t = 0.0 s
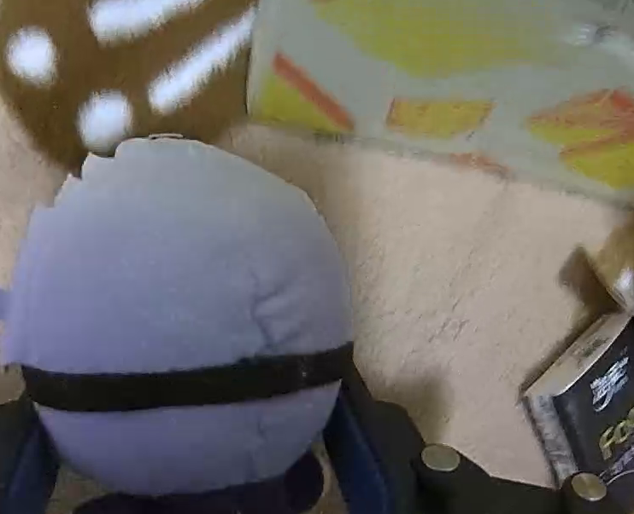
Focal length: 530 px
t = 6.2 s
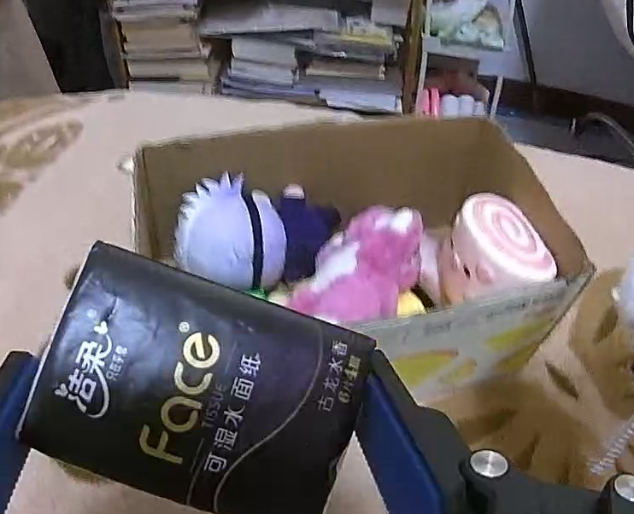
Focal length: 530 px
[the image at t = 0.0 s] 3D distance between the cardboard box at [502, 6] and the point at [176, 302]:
81 mm
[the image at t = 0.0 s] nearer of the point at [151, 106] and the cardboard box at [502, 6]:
the cardboard box at [502, 6]
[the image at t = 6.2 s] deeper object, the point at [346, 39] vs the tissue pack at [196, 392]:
the point at [346, 39]
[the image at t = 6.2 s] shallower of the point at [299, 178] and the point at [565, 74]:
the point at [299, 178]
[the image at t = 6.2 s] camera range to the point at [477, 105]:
1195 mm
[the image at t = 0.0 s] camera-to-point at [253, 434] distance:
88 mm
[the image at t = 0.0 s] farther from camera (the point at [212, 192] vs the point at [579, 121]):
the point at [579, 121]
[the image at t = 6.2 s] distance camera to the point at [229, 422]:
98 mm
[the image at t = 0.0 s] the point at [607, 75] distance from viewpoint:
107 mm
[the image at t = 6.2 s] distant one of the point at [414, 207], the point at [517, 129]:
the point at [517, 129]
